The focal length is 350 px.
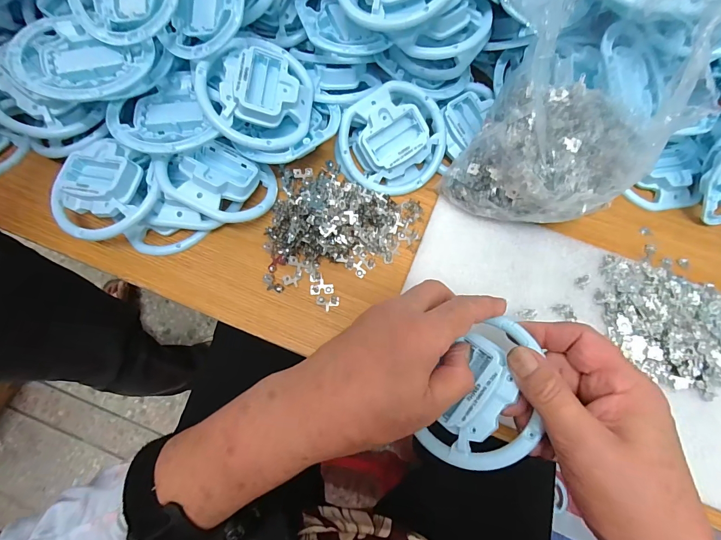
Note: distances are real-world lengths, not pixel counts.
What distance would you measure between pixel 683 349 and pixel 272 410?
34.7 centimetres

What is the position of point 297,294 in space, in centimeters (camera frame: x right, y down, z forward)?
(-5.8, 2.2, 32.8)

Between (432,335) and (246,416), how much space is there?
0.375 ft

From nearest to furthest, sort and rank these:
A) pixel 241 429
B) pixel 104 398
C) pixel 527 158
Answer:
pixel 241 429 → pixel 527 158 → pixel 104 398

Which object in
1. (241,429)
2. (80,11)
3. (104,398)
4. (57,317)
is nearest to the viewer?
(241,429)

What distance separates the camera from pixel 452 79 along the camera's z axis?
1.202 feet

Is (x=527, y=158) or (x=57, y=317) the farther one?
(x=57, y=317)

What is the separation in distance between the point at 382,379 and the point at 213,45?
298 mm

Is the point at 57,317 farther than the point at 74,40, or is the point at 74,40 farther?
the point at 57,317

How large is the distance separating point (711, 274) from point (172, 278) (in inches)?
21.03

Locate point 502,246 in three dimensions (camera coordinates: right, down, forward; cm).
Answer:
(13.8, -2.2, 34.4)

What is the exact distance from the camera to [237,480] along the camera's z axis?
18.4 cm

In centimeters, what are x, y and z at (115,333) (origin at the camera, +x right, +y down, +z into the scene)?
(-42.1, 11.0, 60.9)

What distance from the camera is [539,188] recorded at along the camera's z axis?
0.894 ft

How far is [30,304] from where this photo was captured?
437 millimetres

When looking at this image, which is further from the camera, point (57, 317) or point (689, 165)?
point (57, 317)

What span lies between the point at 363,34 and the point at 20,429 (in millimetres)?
1368

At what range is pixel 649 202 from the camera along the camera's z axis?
1.235ft

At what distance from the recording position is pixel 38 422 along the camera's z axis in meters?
1.048

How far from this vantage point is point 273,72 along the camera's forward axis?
0.320 meters

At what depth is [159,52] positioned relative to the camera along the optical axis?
32.0 centimetres

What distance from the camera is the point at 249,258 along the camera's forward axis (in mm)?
336

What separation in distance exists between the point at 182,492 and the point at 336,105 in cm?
32.9
